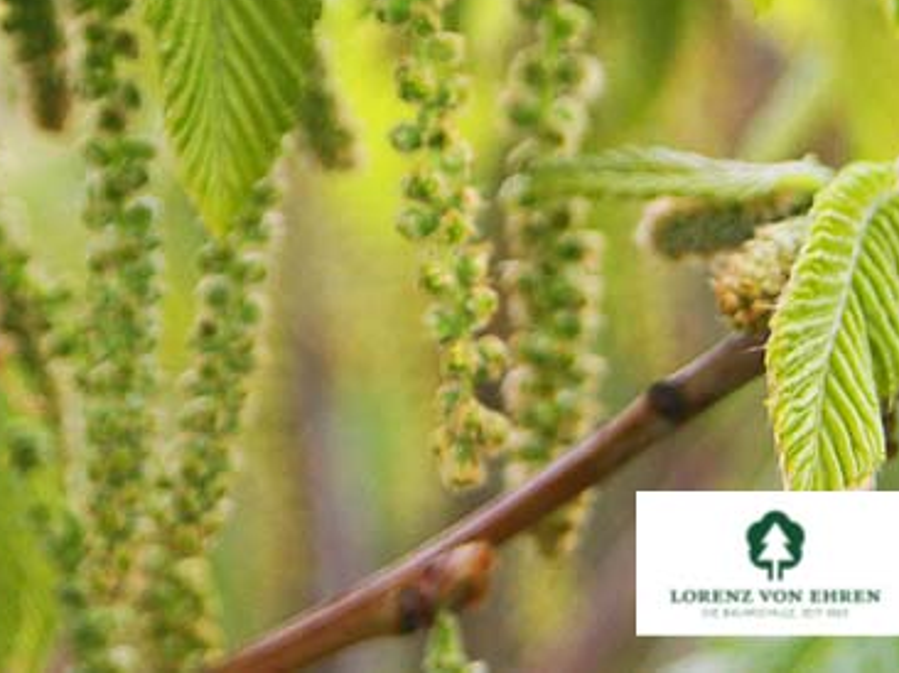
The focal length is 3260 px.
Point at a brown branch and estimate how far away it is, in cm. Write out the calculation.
Position in the image: (497, 521)
Opposite edges: (217, 669), (762, 345)
Size in the image = √((762 - 217)² + (669 - 345)²) = 634 px
Real size ≈ 8.1 cm
Depth = focal length · real size / size in the image = 3260 · 8.1 / 634 = 41.6 cm
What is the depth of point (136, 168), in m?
0.40
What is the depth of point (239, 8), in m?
0.39
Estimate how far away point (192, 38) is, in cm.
38.2
